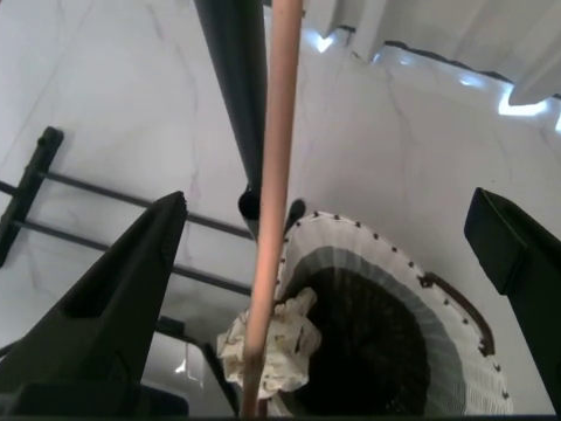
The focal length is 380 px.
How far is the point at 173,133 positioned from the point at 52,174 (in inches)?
13.66

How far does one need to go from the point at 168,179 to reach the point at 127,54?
16.61 inches

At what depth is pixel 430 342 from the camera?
0.763 m

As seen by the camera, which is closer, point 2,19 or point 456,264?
point 456,264

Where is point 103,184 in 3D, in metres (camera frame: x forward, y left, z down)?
(1.070, 0.489, -0.073)

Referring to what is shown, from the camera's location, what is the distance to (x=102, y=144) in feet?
3.599

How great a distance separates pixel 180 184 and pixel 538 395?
3.645 feet

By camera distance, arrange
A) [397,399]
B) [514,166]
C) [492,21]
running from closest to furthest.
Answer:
[397,399], [492,21], [514,166]

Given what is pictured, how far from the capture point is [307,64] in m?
1.155

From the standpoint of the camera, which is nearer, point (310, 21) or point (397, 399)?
point (397, 399)

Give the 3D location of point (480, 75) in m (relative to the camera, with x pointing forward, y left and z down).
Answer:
(1.132, -0.618, -0.417)

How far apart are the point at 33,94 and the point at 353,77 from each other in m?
0.946

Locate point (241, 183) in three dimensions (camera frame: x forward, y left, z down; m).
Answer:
(1.072, 0.108, -0.077)

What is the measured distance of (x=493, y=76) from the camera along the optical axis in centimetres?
112.8

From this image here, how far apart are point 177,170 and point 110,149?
201mm

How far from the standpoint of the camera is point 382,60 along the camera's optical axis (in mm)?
1151

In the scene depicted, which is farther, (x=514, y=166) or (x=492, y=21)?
(x=514, y=166)

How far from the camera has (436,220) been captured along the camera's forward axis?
1.048 metres

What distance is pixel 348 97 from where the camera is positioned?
112.9 centimetres

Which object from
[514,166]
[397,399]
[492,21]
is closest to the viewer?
[397,399]

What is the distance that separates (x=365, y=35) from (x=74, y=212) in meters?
0.943

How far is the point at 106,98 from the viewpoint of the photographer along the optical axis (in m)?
1.129

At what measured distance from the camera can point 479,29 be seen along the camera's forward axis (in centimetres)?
99.2
